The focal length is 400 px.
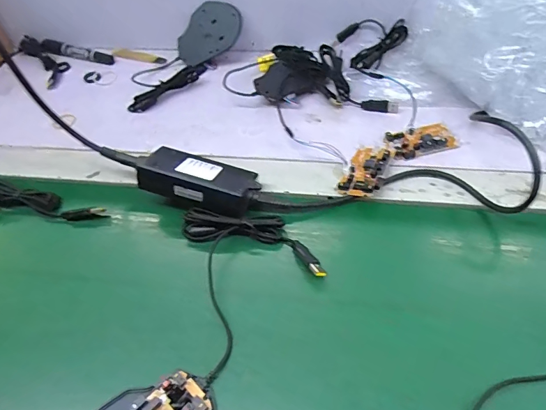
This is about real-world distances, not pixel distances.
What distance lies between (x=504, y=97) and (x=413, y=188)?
0.141m

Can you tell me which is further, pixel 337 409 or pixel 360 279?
pixel 360 279

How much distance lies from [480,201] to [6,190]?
0.530 metres

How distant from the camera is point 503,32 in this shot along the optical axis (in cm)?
39.7

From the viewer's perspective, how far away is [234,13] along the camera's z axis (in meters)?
0.584

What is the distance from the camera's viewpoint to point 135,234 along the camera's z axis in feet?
1.399

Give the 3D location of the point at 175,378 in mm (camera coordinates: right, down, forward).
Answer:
(-75, 134, 309)

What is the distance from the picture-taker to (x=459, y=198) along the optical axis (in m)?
0.405

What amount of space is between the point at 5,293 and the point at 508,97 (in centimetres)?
55.8

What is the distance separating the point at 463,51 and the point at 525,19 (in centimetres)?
7.0

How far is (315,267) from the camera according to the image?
0.357 metres

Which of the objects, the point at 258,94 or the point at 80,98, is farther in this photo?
the point at 80,98

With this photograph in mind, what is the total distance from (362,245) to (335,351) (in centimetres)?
11.7

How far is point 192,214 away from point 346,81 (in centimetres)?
27.2

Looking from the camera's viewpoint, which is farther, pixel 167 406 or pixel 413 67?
pixel 413 67

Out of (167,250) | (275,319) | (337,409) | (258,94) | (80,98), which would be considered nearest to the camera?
(337,409)

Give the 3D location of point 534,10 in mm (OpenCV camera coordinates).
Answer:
(246, -183, 371)

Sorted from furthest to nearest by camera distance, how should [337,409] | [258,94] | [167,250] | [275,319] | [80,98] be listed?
1. [80,98]
2. [258,94]
3. [167,250]
4. [275,319]
5. [337,409]

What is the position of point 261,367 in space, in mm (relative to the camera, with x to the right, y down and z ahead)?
(-9, 131, 321)

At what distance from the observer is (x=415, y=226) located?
1.423 feet

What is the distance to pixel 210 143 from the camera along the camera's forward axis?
0.520 m

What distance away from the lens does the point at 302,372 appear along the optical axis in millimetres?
319

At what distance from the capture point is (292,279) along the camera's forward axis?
14.70 inches
